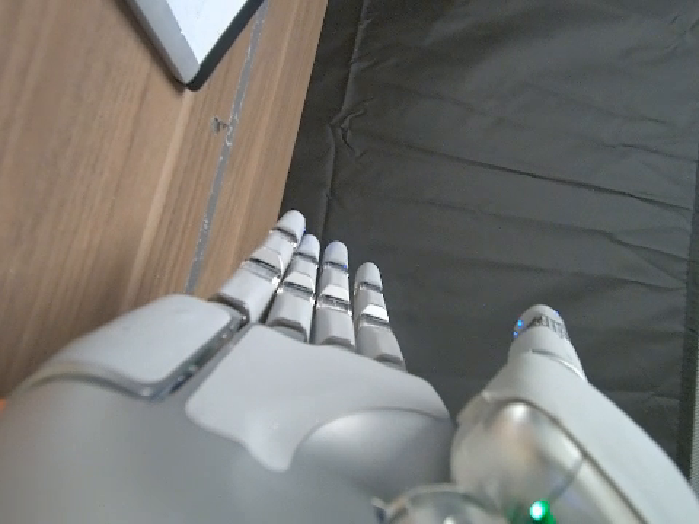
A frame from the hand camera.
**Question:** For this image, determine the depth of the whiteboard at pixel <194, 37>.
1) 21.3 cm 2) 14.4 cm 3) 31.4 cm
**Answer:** 1)

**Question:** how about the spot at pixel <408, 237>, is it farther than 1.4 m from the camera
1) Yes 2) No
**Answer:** 2)

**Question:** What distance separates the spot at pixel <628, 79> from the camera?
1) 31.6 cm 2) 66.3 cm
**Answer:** 2)

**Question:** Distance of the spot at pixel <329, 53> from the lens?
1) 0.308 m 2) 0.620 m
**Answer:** 2)

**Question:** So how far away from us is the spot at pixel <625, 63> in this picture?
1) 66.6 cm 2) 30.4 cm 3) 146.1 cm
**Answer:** 1)

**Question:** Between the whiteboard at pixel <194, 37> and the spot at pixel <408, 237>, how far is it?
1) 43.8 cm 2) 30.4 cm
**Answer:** 1)

